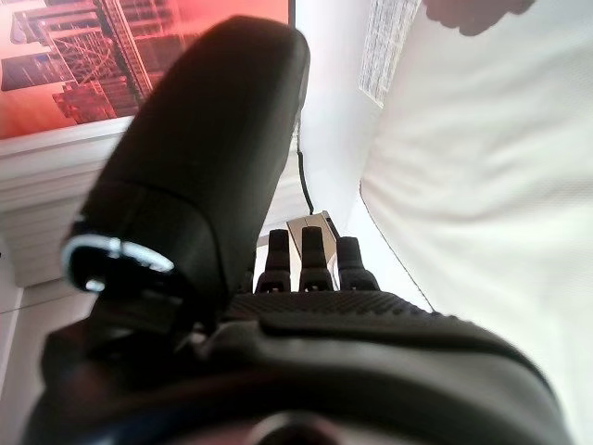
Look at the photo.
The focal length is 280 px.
What's the 3D distance point (308, 28) to point (469, 315), in centimeters? No need to be exact.
About 199cm
